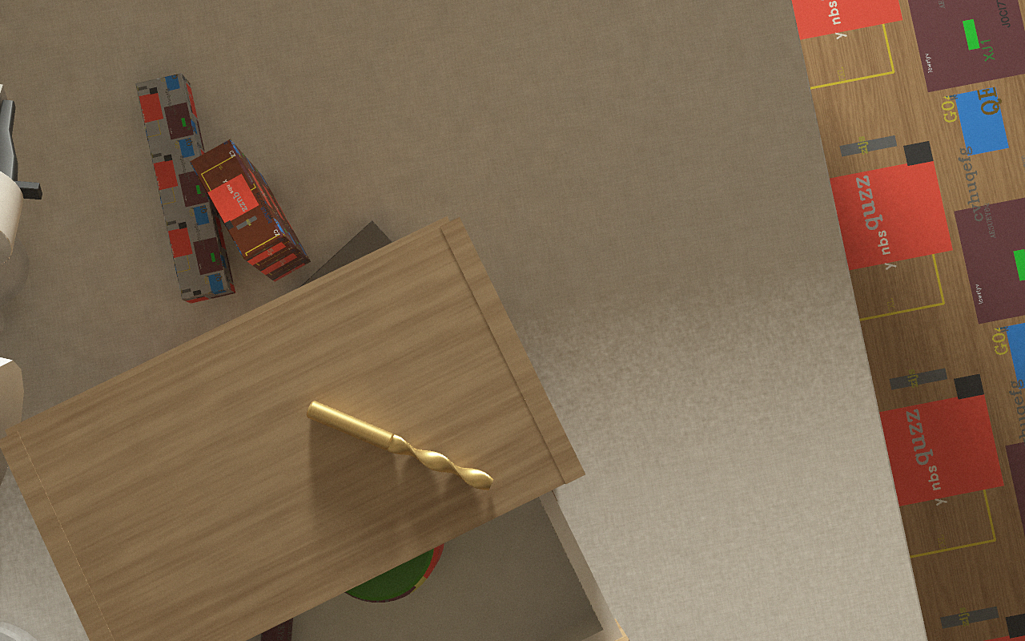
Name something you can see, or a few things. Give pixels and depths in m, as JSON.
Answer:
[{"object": "box", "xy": [184, 189], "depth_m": 1.527}]

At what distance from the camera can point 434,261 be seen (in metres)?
0.893

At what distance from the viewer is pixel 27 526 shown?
154.3 cm

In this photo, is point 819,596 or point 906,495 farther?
point 906,495

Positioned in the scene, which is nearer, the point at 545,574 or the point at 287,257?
the point at 545,574

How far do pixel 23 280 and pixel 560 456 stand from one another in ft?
2.737

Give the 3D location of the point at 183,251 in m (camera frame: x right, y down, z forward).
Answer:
(-0.303, -0.063, 1.522)

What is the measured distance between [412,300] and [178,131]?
70.8cm

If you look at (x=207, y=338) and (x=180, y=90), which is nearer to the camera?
(x=207, y=338)

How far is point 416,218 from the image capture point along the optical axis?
1.567 metres

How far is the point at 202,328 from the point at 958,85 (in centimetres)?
133.8

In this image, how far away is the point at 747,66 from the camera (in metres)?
1.580

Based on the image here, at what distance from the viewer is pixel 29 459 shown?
2.899ft

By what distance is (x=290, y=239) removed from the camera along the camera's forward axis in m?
1.434

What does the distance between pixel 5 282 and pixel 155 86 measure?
227 millimetres

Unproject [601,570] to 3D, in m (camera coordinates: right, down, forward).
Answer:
(0.083, 0.233, 1.541)

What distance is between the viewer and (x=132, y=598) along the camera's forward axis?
878mm

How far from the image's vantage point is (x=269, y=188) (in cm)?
155.8
